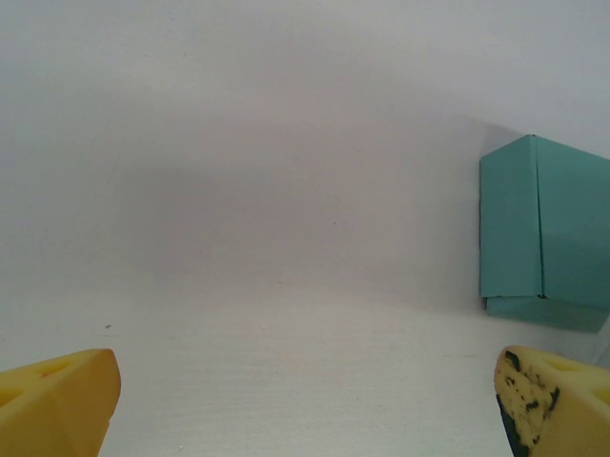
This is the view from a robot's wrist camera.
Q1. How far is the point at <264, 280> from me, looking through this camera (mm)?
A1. 198 mm

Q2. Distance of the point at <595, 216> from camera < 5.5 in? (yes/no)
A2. No

